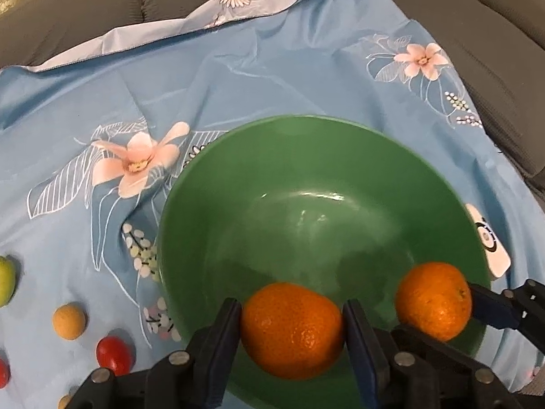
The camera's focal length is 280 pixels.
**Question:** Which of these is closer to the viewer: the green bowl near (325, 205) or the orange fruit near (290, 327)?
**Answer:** orange fruit

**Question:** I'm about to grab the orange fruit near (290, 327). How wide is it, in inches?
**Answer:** 1.6

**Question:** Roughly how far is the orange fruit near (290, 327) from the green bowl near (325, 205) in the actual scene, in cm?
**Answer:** 15.7

